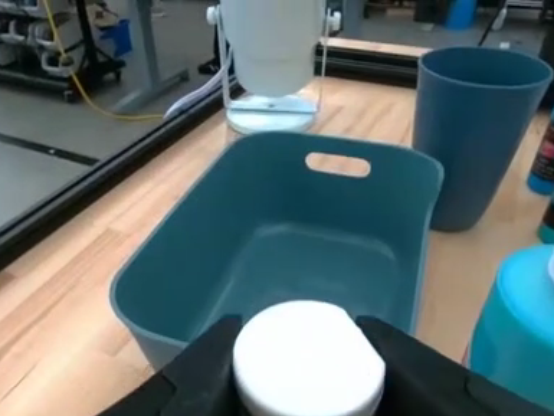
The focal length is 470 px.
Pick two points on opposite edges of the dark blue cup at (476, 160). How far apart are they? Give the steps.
True size ≈ 13.0 cm
Opposite edges: (471, 226), (487, 48)
Apparent size = √((487 - 471)² + (226 - 48)²) = 179 px
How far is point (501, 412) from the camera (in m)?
0.06
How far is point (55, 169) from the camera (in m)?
2.14
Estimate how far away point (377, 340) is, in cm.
8.9
